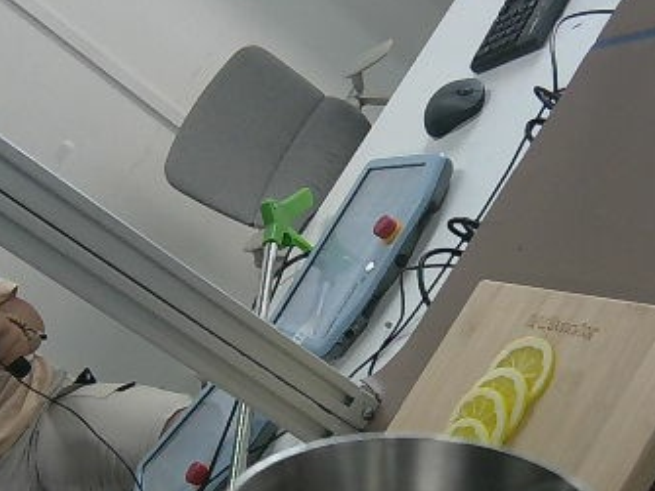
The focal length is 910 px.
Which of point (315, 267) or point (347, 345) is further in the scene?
point (315, 267)

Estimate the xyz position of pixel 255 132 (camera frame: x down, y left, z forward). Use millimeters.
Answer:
(-281, 180, 2302)

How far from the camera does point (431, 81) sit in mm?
1431

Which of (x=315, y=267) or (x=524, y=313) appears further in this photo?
(x=315, y=267)

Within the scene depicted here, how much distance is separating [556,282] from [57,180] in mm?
355

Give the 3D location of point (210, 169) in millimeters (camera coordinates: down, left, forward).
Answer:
(-183, 284, 2224)

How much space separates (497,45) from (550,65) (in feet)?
0.467

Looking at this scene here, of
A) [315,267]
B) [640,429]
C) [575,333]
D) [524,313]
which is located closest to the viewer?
[640,429]

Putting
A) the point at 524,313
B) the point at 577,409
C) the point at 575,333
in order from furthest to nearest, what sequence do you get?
1. the point at 524,313
2. the point at 575,333
3. the point at 577,409

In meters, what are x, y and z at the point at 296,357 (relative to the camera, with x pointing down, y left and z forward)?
(0.086, 0.024, 0.698)

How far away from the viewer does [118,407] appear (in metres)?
1.533

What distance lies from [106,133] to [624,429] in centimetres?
229.7

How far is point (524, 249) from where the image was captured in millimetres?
709

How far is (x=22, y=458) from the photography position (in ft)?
5.318

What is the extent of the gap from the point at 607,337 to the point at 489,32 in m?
0.842

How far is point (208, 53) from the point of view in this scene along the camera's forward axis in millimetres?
2727

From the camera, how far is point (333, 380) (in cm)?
71.1

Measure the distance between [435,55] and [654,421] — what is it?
1096mm

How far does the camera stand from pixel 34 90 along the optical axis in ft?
8.283

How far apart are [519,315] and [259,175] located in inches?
66.83

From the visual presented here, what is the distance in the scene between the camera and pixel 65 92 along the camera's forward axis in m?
2.558

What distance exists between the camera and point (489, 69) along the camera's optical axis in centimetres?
127.4

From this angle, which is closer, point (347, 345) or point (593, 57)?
point (593, 57)
